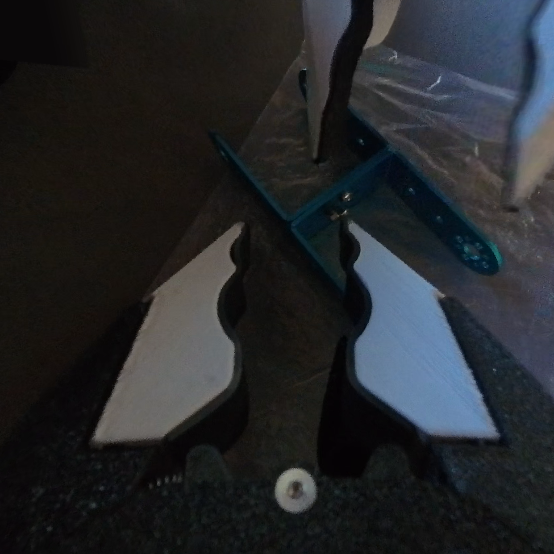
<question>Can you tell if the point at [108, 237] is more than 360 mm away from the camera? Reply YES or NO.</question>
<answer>NO</answer>
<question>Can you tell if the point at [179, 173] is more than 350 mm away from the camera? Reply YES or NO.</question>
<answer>NO</answer>
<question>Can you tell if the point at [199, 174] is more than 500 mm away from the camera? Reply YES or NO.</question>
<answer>NO</answer>
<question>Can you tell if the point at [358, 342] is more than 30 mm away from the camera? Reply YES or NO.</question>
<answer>YES</answer>
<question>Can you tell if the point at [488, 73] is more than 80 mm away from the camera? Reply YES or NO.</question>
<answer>YES</answer>
